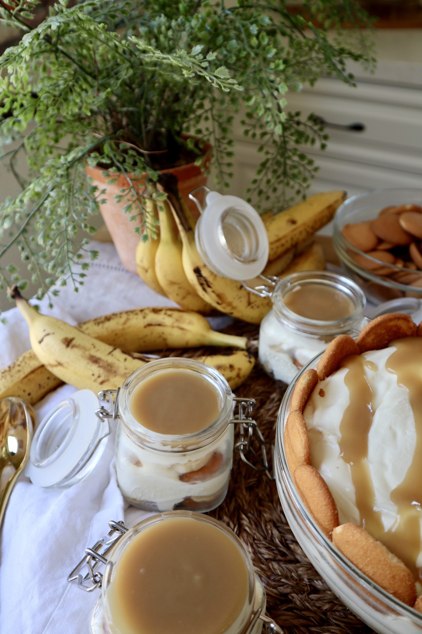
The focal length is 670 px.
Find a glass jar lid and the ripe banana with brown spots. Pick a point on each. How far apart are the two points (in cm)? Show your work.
Glass jar lid: at (67, 442), depth ≈ 44.2 cm
Ripe banana with brown spots: at (125, 337), depth ≈ 54.7 cm
Gap across the image ≈ 7.0 cm
Depth gap = 54.7 - 44.2 = 10.5 cm
Distance = √(gap across the image² + depth gap²) = √(7.0² + 10.5²) = 12.6 cm
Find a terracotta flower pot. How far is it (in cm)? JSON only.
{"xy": [122, 220], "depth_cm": 58.4}
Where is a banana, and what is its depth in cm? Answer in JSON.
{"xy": [100, 355], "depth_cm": 49.6}
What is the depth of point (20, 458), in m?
0.46
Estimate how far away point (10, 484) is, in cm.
45.0
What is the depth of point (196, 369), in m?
0.44
